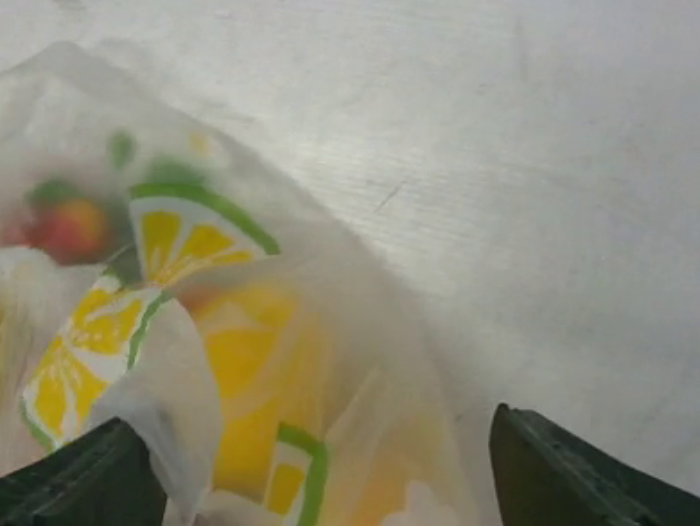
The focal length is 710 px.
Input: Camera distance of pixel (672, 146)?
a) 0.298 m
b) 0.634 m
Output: a)
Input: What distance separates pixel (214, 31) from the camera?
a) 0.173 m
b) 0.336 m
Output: b)
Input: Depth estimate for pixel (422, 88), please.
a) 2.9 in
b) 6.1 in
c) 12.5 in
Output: c)
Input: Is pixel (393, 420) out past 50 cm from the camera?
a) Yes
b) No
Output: b)
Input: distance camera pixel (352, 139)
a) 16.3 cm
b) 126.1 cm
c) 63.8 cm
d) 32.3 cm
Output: d)
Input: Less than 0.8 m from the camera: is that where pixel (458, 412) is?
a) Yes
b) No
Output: a)
